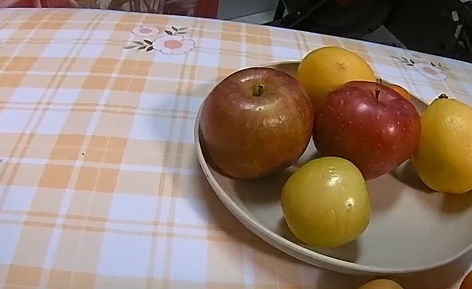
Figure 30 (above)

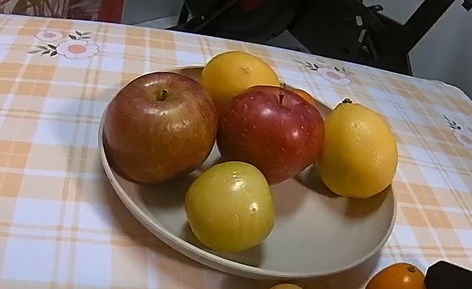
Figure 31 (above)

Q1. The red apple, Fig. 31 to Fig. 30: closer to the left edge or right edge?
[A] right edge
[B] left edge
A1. [A] right edge

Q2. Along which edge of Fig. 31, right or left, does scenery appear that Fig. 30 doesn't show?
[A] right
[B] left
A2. [A] right

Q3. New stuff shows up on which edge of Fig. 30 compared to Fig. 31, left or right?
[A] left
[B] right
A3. [A] left

